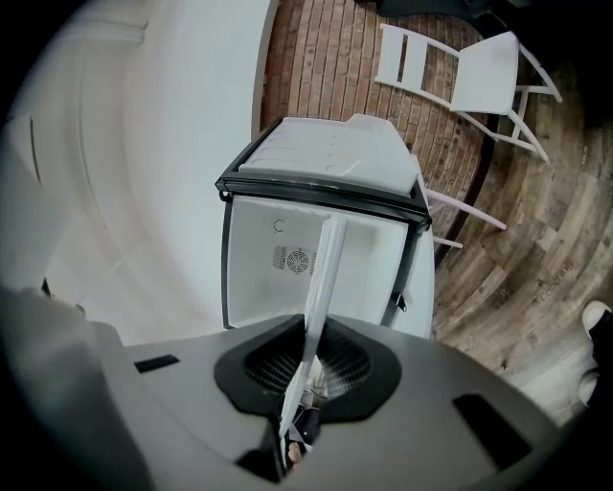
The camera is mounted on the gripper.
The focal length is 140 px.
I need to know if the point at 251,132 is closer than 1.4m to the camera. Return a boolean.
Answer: true
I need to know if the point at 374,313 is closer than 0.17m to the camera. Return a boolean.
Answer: false
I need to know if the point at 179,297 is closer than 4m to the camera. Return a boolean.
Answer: true
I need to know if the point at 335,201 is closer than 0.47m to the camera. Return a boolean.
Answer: true
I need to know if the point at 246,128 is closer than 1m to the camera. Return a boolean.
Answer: true
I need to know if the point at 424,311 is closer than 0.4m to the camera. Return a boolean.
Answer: true
